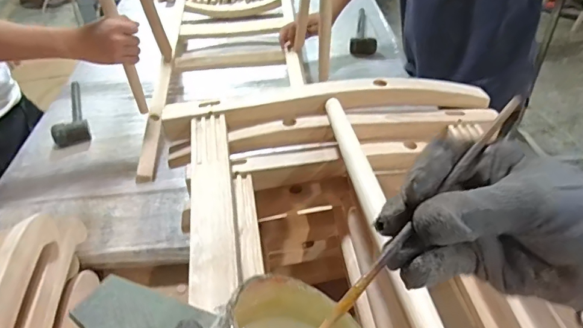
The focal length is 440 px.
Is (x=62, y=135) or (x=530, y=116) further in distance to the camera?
(x=530, y=116)

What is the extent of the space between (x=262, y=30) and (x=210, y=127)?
1080 mm

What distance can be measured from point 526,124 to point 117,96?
214.8cm

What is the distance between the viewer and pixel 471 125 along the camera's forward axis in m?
0.596

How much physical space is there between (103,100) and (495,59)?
1026 millimetres

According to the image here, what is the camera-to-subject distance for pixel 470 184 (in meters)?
0.237

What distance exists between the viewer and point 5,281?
583 mm

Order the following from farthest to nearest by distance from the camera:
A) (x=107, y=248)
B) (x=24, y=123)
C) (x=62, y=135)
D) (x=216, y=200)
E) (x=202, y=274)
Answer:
1. (x=24, y=123)
2. (x=62, y=135)
3. (x=107, y=248)
4. (x=216, y=200)
5. (x=202, y=274)

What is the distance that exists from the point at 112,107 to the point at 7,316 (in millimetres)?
730

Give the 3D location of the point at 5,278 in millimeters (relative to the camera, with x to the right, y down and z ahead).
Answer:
(-379, 152, 584)

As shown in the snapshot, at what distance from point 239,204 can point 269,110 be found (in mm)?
139

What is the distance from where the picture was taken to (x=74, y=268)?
77.5 cm

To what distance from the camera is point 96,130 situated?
3.613 feet

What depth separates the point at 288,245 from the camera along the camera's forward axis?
662 mm

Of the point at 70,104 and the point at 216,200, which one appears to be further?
the point at 70,104

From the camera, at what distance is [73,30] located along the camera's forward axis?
2.724 ft

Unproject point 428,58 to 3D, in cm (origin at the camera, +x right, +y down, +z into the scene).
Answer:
(34.1, -26.1, 109.8)

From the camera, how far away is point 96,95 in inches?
49.31

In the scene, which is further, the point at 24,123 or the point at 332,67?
the point at 332,67

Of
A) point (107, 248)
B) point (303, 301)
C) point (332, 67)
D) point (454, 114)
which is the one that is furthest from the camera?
point (332, 67)

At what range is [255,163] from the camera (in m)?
0.568

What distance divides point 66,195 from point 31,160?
20.1cm

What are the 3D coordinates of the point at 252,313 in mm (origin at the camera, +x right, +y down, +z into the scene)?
(-21, 79, 233)
